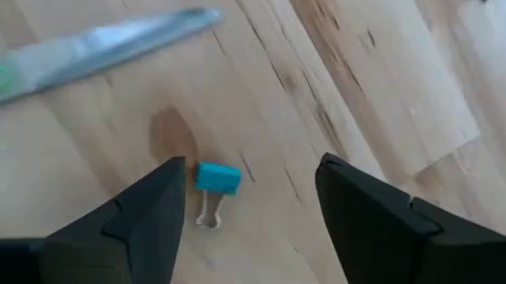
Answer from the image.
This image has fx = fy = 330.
Only counting the approach direction, the small blue clip near (219,179) is forward of the fingertip plane by 1.1cm.
Taken left-right from the claw, the small blue clip near (219,179) is located 1.3cm to the left.
In the wrist camera image, the vertical offset of the small blue clip near (219,179) from the gripper's pointing line is 1.0cm down.
